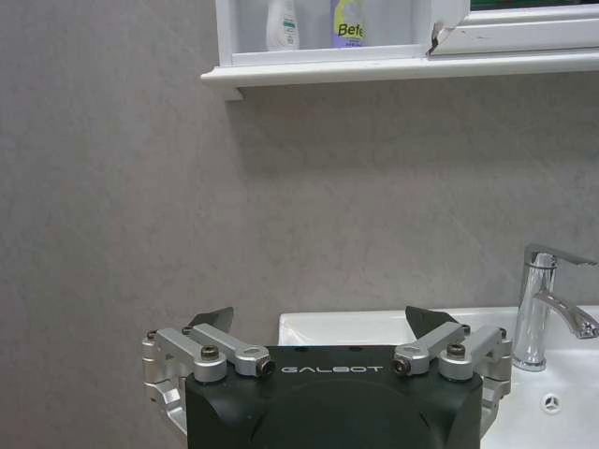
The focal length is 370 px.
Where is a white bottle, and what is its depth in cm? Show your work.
Location: (282, 23)
Edges: (267, 25), (297, 25)
Apparent size = 297 − 267 = 30 px
True size ≈ 4.1 cm
Distance from the camera = focal length × true size ÷ apparent size = 370 × 4.1 ÷ 30 = 50.6 cm
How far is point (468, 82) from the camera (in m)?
0.529
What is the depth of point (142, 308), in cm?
66.3
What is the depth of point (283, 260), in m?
0.635
